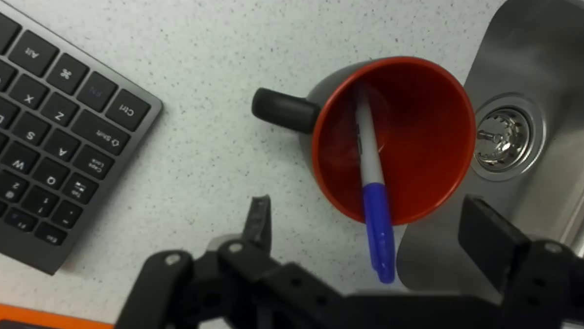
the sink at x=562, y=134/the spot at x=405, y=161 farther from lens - The sink at x=562, y=134
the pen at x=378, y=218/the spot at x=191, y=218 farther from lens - The spot at x=191, y=218
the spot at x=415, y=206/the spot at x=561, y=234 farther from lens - The spot at x=561, y=234
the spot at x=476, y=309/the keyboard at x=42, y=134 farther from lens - The keyboard at x=42, y=134
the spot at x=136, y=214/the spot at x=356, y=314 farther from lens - The spot at x=136, y=214
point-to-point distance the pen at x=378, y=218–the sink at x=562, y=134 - 17.4 inches
